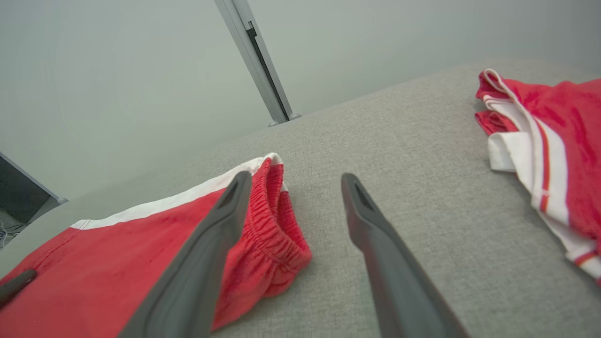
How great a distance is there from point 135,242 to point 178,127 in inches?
20.56

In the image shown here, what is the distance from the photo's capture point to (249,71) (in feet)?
1.97

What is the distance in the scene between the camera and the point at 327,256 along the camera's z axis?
0.542 feet

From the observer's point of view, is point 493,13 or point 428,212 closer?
point 428,212

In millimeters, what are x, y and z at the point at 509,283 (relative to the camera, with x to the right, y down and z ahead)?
(115, 64, 119)

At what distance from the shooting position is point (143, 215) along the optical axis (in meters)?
0.28

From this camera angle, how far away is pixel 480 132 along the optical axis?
20.9 cm

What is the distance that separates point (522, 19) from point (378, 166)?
2.115 feet

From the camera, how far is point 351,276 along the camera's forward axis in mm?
149

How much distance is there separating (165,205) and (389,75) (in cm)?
58.8

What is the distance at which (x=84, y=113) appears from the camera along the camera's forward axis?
0.66m

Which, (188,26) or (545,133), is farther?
(188,26)

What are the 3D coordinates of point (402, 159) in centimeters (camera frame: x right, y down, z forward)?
(9.7, -0.6, 21.4)

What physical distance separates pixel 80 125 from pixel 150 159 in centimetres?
21.7

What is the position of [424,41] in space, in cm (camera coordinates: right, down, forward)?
(30.6, -30.4, 55.0)

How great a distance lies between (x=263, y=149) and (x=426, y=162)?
8.19 inches

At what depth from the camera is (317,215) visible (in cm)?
19.6

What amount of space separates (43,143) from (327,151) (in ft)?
3.24

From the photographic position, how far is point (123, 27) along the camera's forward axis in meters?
0.53

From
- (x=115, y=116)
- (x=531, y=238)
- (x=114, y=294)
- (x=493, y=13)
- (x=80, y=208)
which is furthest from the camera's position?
(x=115, y=116)

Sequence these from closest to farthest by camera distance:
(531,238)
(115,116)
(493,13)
(531,238)
(493,13)
(115,116)

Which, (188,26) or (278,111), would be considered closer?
(188,26)

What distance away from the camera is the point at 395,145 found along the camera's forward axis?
231 mm
